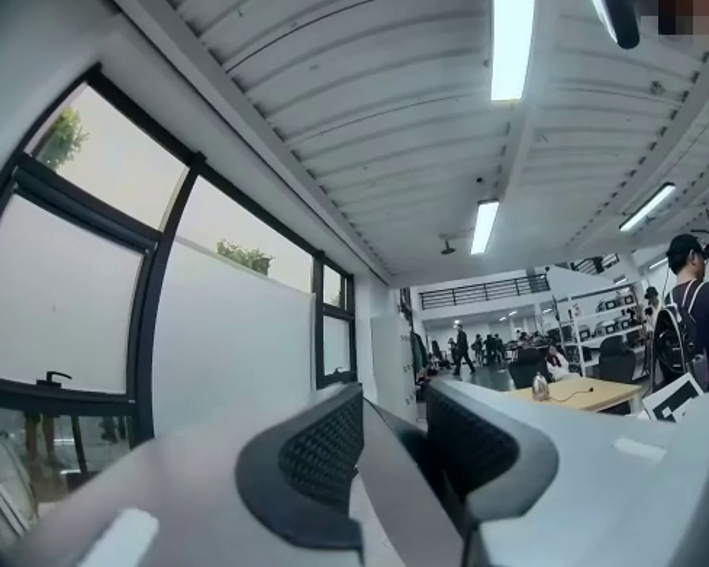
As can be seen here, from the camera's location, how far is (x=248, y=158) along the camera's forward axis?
1377 millimetres

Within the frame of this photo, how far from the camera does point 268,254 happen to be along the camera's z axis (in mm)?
2011

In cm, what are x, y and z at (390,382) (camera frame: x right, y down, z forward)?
(46.5, 135.3, 281.4)

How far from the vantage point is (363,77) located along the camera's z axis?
3.481 feet

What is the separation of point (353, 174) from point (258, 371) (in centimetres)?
188.6

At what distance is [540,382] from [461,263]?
2.790 m

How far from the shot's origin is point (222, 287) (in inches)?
58.70

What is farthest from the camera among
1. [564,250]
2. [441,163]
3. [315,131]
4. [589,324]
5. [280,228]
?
[564,250]

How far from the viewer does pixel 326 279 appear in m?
3.027

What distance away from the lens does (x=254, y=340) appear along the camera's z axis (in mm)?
1687

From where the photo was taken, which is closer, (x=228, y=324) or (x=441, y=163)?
(x=228, y=324)

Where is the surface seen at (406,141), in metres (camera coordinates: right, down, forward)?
(0.388, -1.148, 1.528)

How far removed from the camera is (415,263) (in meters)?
3.923

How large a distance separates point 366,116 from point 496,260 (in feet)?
11.451

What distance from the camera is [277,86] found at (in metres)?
1.117

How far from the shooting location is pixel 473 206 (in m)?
2.266

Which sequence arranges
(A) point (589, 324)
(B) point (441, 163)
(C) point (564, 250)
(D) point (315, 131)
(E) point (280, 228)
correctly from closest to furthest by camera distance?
1. (D) point (315, 131)
2. (B) point (441, 163)
3. (E) point (280, 228)
4. (A) point (589, 324)
5. (C) point (564, 250)

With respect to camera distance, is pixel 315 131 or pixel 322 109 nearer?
pixel 322 109

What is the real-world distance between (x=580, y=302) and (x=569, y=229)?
1.291 m

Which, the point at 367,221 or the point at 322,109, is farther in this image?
the point at 367,221

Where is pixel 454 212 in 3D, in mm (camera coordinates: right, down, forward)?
(1206, -878, 2407)

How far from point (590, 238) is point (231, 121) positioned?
4.873 meters

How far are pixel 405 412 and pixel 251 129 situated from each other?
3.358m
